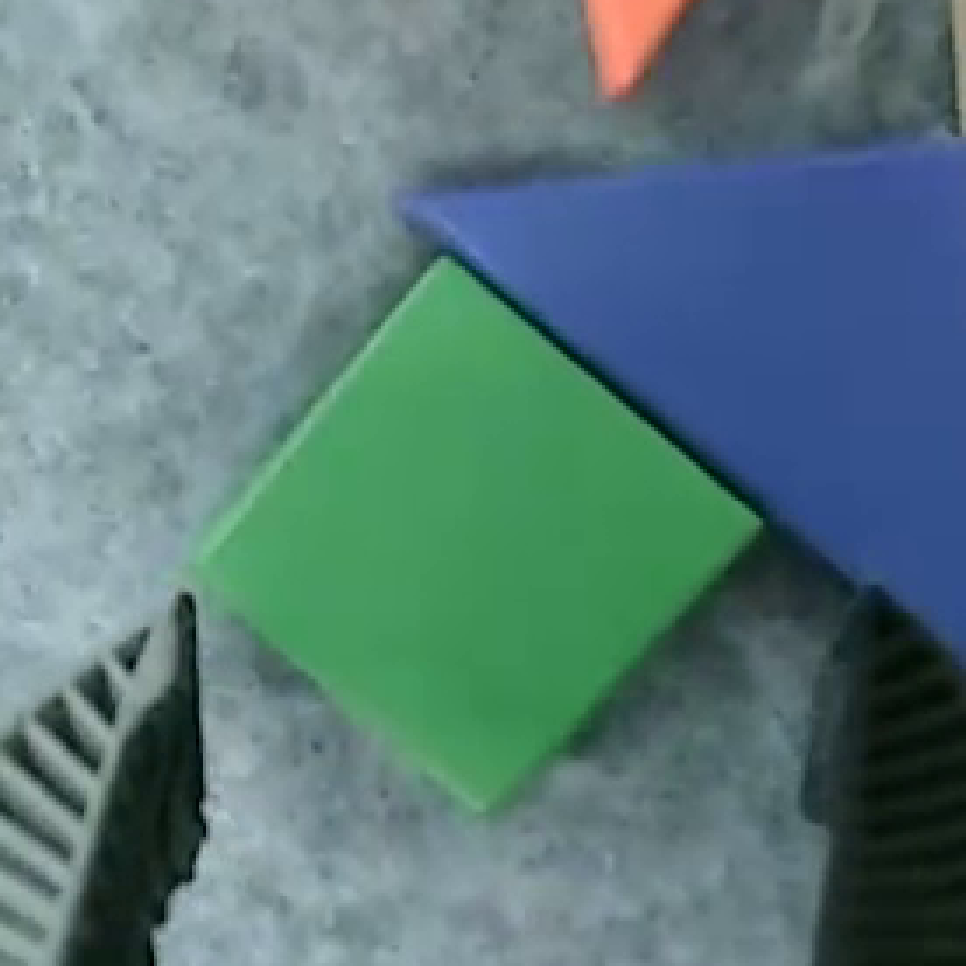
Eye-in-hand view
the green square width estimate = 1.4 inches
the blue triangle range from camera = 5.2 inches
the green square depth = 5.3 inches
